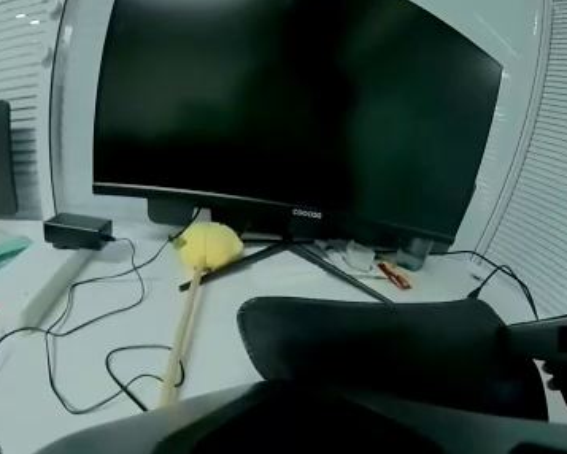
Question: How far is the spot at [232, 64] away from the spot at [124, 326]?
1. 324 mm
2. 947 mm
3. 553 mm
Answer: 1

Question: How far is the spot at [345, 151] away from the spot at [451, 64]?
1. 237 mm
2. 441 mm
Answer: 1

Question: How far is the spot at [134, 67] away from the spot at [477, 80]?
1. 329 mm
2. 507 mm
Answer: 2

